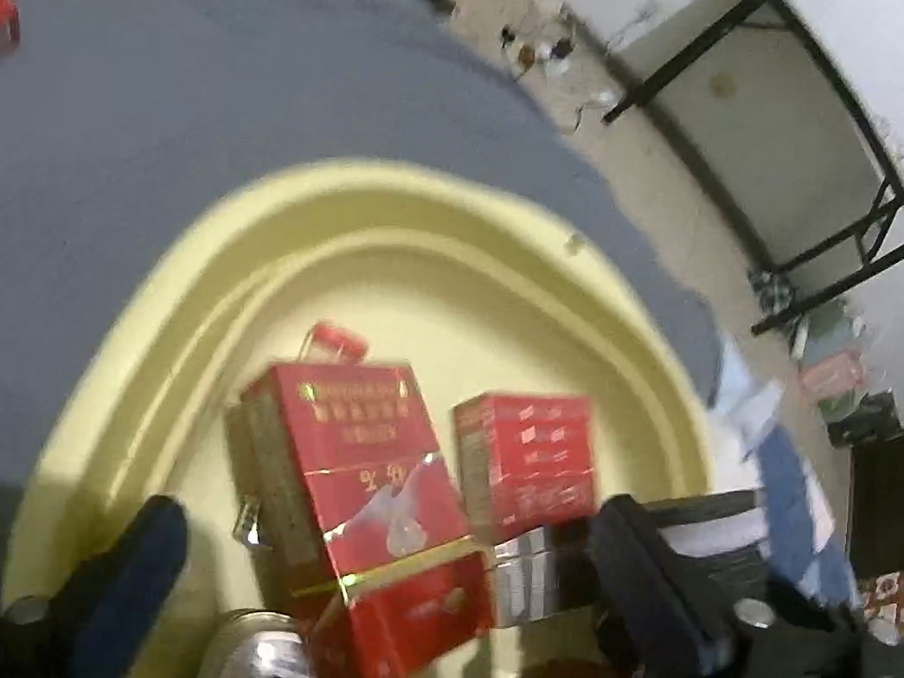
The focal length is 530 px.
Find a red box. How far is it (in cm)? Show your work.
Pixel: (521, 447)
Edges: (520, 395), (529, 529)
Size in the image = sqrt((529 - 520)^2 + (529 - 395)^2) = 134 px
Physical size ≈ 4.9 cm
Depth = focal length * physical size / size in the image = 530 * 4.9 / 134 = 19.4 cm
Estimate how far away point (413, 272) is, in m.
0.194
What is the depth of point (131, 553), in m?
0.081
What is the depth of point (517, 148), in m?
0.270
